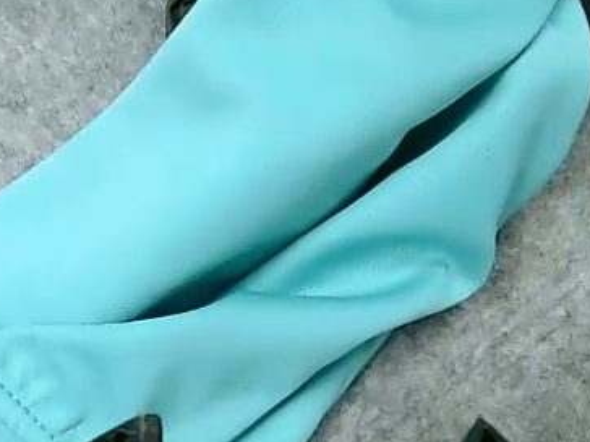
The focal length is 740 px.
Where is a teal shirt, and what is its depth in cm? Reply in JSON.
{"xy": [258, 180], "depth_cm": 16.9}
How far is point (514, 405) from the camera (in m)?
0.224
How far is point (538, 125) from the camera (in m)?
0.175
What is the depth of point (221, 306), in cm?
17.9
